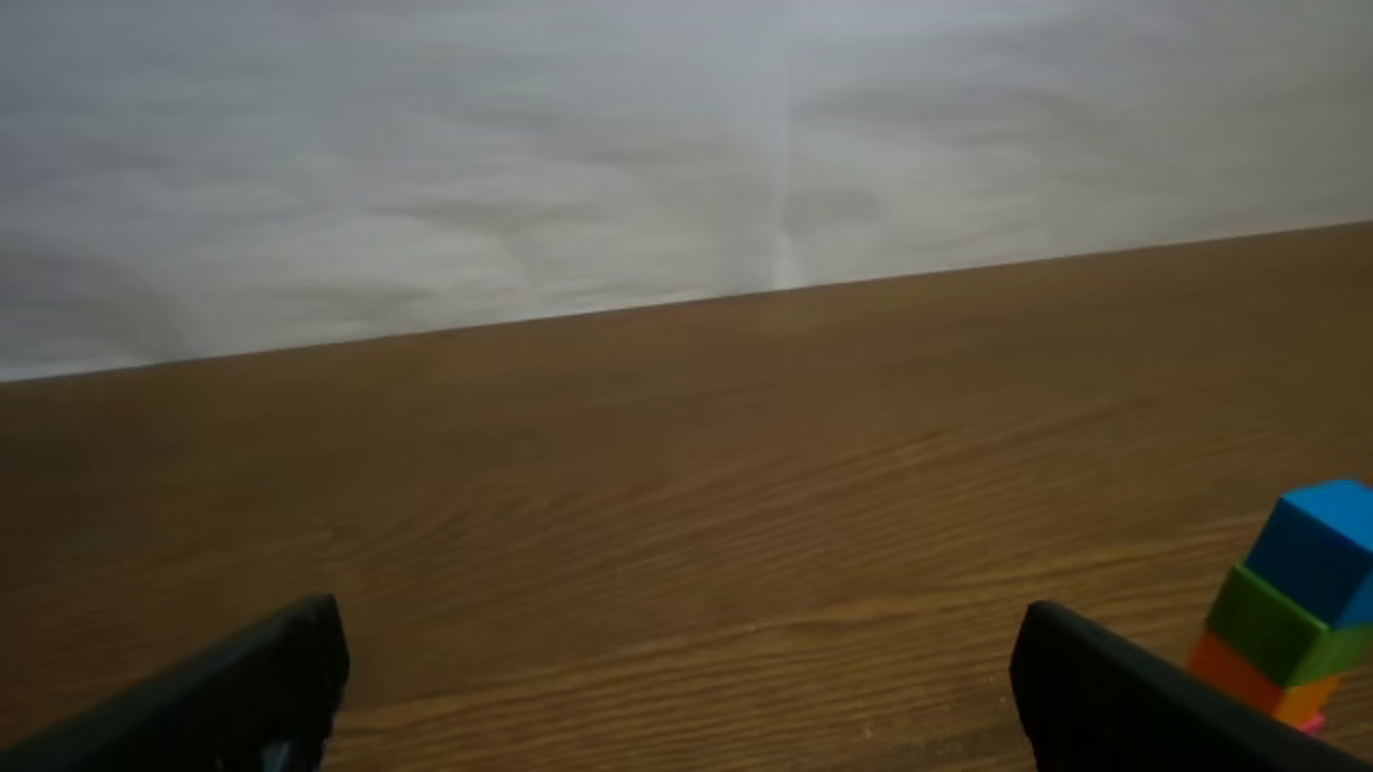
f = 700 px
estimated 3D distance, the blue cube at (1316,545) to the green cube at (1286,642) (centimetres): 3.1
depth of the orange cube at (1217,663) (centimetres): 23.1
